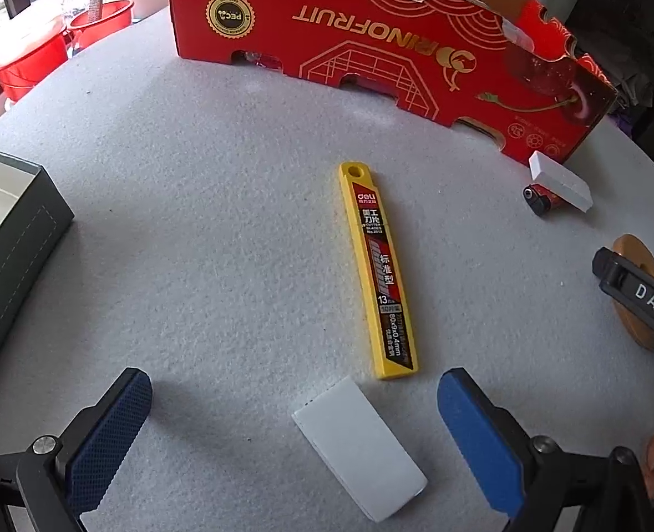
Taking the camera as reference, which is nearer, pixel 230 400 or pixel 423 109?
pixel 230 400

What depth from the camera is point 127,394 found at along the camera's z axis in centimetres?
8.5

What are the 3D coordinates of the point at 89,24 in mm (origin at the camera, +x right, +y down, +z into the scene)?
(-843, -912, 784)

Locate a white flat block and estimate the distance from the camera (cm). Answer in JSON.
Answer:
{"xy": [360, 456], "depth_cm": 9.8}

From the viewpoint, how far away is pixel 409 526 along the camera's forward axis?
9.6 cm

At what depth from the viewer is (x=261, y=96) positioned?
0.615 ft

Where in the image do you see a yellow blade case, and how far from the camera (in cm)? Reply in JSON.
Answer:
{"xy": [377, 270], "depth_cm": 13.3}

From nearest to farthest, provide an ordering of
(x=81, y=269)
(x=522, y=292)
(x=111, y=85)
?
1. (x=81, y=269)
2. (x=522, y=292)
3. (x=111, y=85)

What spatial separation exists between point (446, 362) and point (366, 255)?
0.055 meters

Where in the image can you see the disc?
(625, 322)

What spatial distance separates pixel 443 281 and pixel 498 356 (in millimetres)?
42

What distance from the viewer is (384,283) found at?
13.1 centimetres

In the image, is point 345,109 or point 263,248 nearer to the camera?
point 263,248

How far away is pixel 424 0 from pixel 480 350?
174 mm

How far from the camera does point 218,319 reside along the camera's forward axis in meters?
0.122

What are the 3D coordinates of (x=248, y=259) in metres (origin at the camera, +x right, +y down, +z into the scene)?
(-0.032, -0.003, 0.135)

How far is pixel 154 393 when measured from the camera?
10.4 cm

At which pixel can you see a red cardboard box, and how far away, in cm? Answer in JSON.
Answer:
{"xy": [386, 50], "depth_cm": 16.9}

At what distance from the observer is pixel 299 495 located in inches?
3.83

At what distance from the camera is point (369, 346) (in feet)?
0.417

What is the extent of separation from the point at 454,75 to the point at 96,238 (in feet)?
0.685
